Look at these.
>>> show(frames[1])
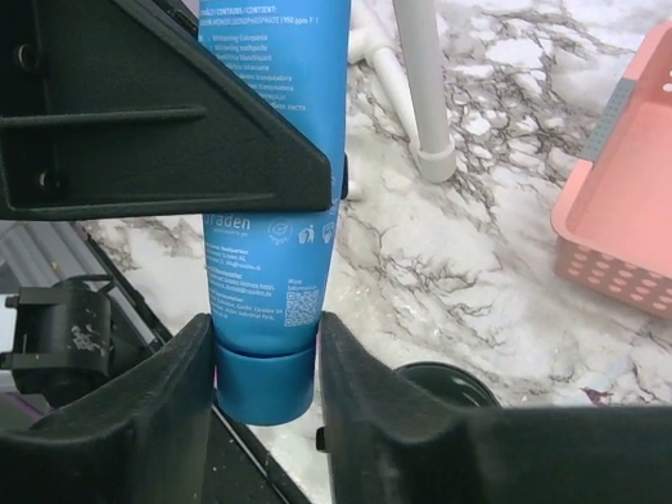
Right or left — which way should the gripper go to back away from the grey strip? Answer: left
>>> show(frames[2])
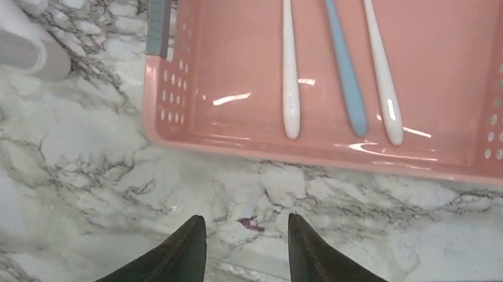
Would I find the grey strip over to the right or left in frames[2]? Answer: left
